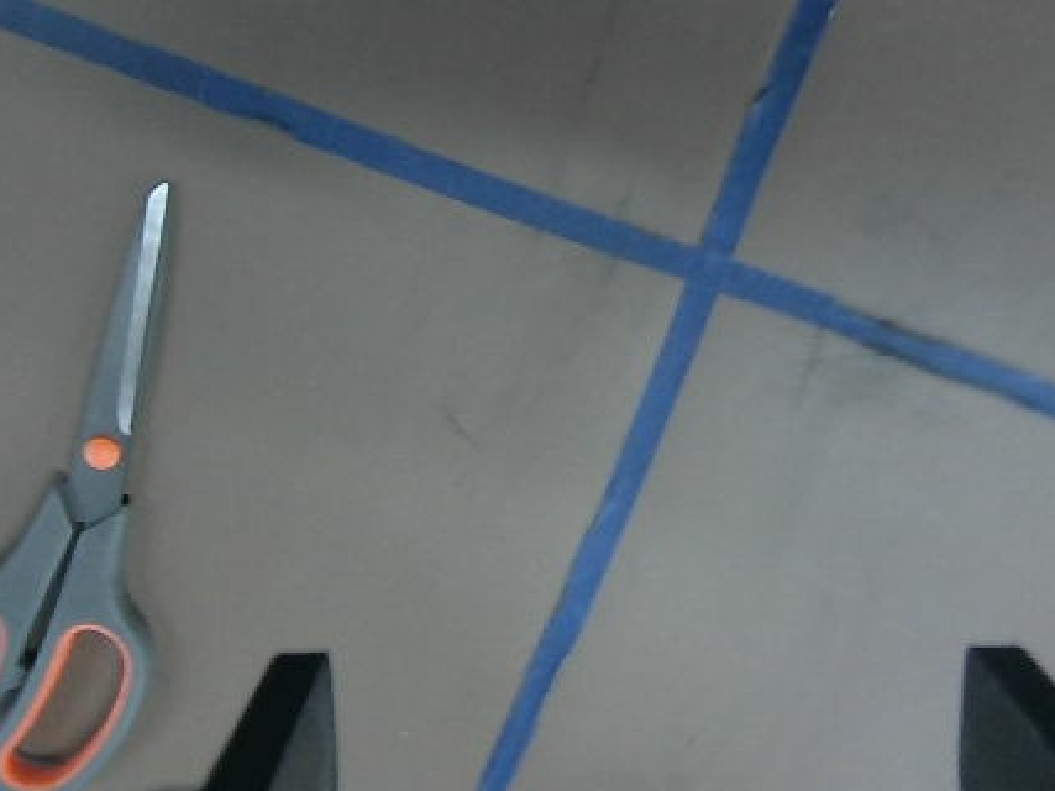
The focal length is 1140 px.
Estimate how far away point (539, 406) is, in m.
0.34
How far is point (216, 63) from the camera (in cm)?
31.0
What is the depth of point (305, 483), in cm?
34.4
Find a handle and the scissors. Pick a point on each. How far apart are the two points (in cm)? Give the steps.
Handle: pixel (70, 720), depth: about 36.1 cm
Scissors: pixel (48, 626), depth: about 34.9 cm
Gap across the image: about 3.3 cm
Depth gap = 36.1 - 34.9 = 1.2 cm
Total distance = sqrt(gap across the image^2 + depth gap^2) = sqrt(3.3^2 + 1.2^2) = 3.5 cm
